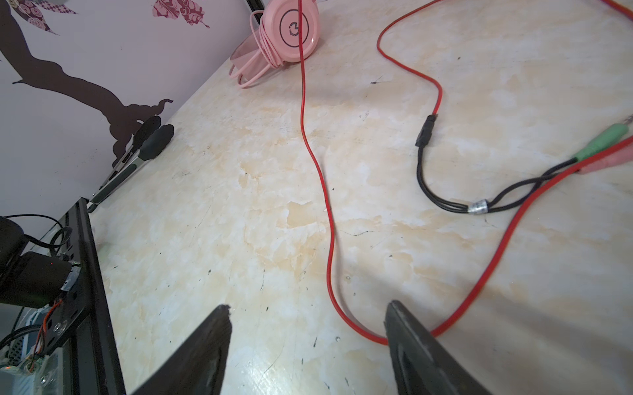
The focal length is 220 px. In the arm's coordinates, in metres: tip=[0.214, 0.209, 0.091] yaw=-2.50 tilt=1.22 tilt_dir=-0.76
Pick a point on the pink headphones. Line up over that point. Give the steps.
Pink headphones: at (269, 48)
Spot straight below the gripper: (355, 342)
Offset right in the picture ≈ -0.073 m
Offset up in the picture ≈ 0.407 m
Picture right, in the arm's axes = (cos(yaw), sin(yaw)) = (cos(-2.50), sin(-2.50)) = (-0.801, -0.598)
Picture up, in the arm's axes = (-sin(yaw), cos(yaw)) = (0.598, -0.801)
Move = offset right · picture right + offset up · picture up = -0.073 · (-0.801, -0.598) + 0.407 · (0.598, -0.801) = (0.302, -0.282) m
New position = tip + move = (0.214, 0.209) + (0.302, -0.282) = (0.516, -0.073) m
Distance to move = √(0.302² + (-0.282)²) = 0.413 m
Already lined up (within 0.02 m)? 0.413 ≥ 0.02, so no
